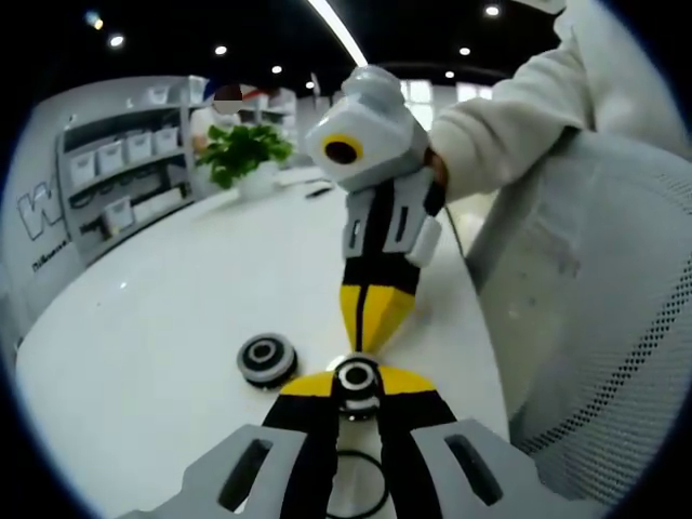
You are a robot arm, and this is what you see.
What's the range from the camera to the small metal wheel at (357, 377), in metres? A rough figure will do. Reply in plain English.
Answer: From where the picture was taken, the small metal wheel at (357, 377) is about 0.12 m away.
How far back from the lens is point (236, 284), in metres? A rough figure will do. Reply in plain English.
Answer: Point (236, 284) sits 0.25 m from the camera.
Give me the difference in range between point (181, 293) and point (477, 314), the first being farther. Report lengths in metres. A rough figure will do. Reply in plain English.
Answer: The camera's distance to point (181, 293) is greater than its distance to point (477, 314) by 0.07 m.
